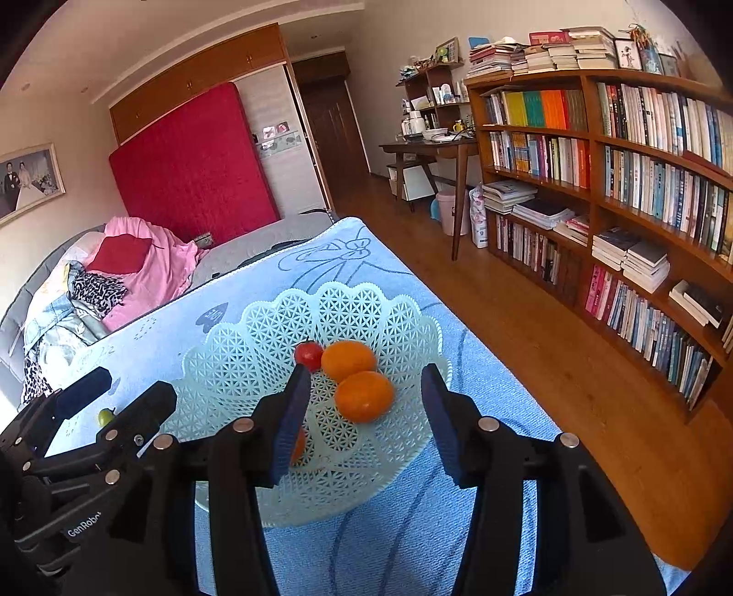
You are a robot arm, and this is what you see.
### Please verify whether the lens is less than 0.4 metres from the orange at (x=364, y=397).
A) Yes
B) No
A

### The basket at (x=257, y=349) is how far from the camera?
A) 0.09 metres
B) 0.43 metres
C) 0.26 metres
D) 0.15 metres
C

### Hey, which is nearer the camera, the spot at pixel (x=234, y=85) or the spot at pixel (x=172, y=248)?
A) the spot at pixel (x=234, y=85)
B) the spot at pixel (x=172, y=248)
B

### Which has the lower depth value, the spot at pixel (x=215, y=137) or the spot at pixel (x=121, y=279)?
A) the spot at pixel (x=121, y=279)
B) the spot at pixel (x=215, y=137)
A

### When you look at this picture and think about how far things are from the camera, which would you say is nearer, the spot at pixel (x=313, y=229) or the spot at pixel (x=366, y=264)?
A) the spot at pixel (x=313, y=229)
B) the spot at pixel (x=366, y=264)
B

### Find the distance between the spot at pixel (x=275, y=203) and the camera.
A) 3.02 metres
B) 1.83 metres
A

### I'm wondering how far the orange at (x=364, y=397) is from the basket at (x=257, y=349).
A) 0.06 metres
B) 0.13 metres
B

